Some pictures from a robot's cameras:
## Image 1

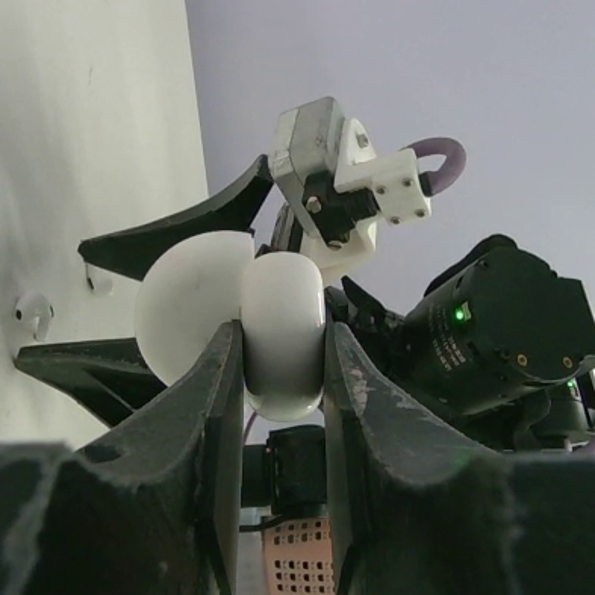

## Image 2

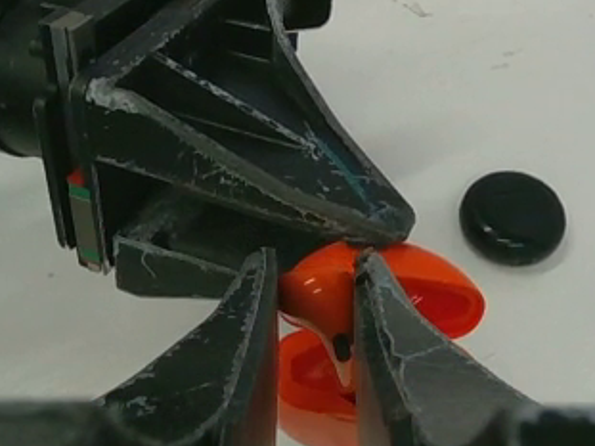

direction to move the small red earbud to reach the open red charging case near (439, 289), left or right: right
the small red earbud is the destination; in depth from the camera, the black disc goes closer
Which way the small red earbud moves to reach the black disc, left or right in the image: right.
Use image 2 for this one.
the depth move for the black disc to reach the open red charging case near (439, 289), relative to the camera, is closer
